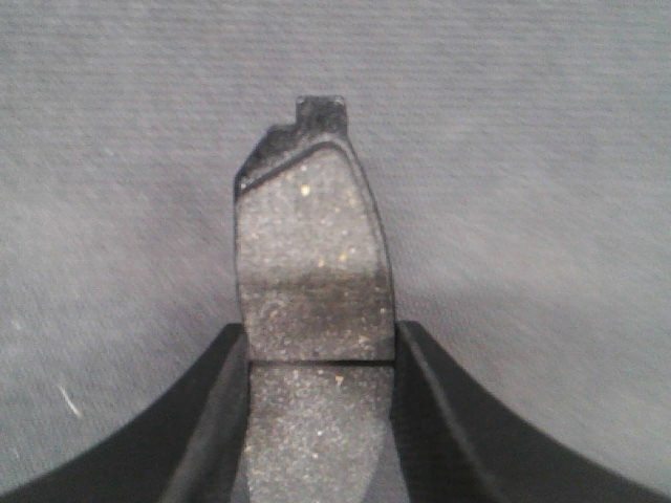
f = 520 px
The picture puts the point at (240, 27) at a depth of 0.15 metres.
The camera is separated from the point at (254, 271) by 0.11 metres.
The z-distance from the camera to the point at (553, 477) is 0.07 metres.
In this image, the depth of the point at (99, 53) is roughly 0.15 metres.
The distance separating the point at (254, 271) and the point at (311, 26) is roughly 0.08 metres.
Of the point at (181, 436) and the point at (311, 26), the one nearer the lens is the point at (181, 436).
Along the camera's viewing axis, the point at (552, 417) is 0.16 metres out.
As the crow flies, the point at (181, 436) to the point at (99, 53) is 0.11 metres.
